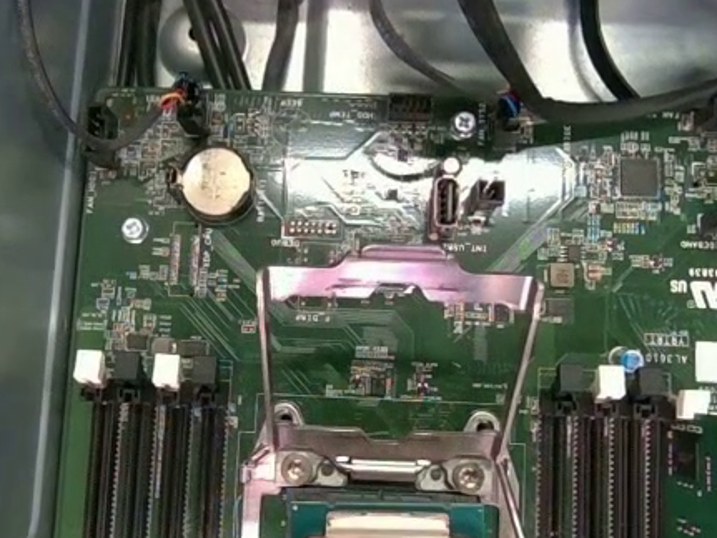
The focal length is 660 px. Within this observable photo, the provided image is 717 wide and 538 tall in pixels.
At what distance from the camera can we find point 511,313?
0.187 meters

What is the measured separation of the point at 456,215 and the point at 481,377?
4.6 centimetres

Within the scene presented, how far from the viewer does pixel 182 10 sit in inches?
8.65

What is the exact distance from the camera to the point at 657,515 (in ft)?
0.570

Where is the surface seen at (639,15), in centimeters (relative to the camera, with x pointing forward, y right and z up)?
(21.7, 9.1, 8.2)

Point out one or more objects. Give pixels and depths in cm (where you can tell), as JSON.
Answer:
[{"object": "coin battery", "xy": [217, 185], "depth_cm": 18.8}, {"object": "cpu cover", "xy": [398, 285]}]

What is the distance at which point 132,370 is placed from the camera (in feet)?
0.548

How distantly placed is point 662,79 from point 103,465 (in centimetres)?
20.6

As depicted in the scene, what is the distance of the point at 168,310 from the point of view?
0.188 m

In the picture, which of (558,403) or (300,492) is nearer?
(300,492)

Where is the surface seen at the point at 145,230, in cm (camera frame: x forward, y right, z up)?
(19.1, -6.2, 1.1)

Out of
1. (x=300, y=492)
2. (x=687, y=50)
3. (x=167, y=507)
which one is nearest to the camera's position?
(x=300, y=492)

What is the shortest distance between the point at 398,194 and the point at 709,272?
0.092 metres

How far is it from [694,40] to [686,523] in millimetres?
150

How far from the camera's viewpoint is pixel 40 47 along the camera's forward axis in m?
0.172

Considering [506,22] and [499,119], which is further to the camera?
[506,22]

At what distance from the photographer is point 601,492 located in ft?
0.578

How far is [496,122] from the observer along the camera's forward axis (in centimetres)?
18.4
